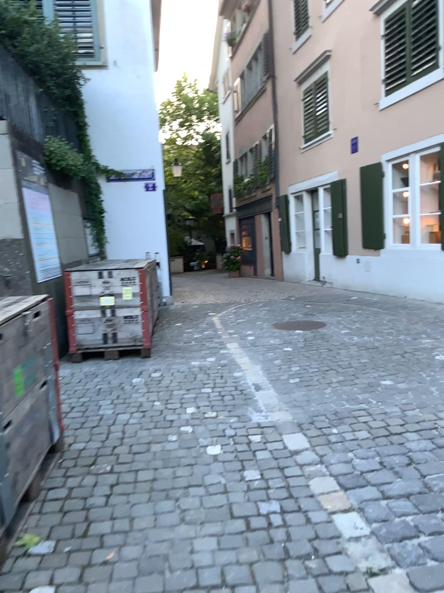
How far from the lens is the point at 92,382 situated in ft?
14.2

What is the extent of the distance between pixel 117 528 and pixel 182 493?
37cm

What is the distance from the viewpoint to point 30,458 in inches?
96.6

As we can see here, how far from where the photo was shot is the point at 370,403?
3.46m

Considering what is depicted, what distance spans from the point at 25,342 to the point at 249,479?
1.33 m

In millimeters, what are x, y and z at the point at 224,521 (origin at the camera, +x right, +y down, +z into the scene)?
(15, 1033, 2191)

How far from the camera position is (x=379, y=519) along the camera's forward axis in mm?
2137

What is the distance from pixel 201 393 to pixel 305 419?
94 centimetres

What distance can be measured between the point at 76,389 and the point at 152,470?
5.50ft

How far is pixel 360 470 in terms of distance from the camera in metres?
2.56

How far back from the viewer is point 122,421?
3.38 m

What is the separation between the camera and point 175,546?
6.67 ft

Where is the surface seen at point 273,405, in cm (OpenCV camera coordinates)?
(38, 84, 359)

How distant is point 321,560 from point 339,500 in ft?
1.41

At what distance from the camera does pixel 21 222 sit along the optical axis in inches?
182

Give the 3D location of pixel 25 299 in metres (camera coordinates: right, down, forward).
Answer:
(-1.03, 0.05, 2.59)

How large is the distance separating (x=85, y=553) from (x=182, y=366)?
2.72 m

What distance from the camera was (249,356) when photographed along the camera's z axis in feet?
16.3
